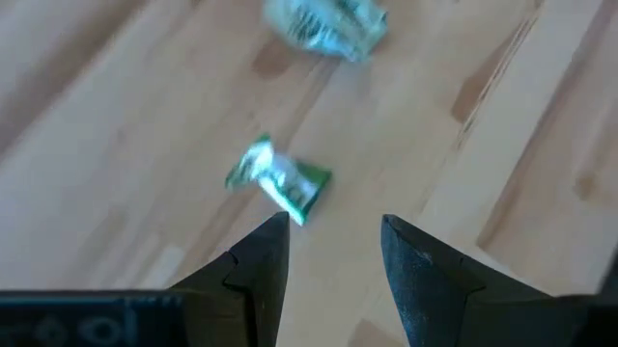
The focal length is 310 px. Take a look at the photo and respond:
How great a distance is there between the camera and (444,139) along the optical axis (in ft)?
0.614

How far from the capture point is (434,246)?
80mm

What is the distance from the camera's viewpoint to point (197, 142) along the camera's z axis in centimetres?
15.8

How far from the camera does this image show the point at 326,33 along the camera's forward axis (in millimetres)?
169

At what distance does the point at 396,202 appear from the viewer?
0.177 meters

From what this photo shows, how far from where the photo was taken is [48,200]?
0.142 m

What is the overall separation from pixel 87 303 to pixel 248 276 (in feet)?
0.106

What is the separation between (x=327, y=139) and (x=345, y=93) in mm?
29

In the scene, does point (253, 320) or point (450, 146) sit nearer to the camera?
point (253, 320)

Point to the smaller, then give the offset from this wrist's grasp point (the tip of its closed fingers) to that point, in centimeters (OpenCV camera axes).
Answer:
[280,183], offset (-2.6, -1.6, 4.7)

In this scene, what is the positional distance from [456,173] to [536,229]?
0.066 metres

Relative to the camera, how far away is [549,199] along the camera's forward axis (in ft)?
0.655

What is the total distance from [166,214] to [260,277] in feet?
0.337

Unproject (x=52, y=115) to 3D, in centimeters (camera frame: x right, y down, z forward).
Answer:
(-12.2, -2.9, 14.5)

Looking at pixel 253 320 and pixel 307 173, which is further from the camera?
pixel 307 173

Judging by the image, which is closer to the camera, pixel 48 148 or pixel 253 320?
pixel 253 320

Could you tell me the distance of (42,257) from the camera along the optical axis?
0.459ft

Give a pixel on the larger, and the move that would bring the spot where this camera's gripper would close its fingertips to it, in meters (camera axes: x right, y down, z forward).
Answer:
(323,23), offset (-0.003, -0.102, 0.060)

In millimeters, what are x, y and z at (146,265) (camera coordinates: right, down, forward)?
(-79, 43, 148)
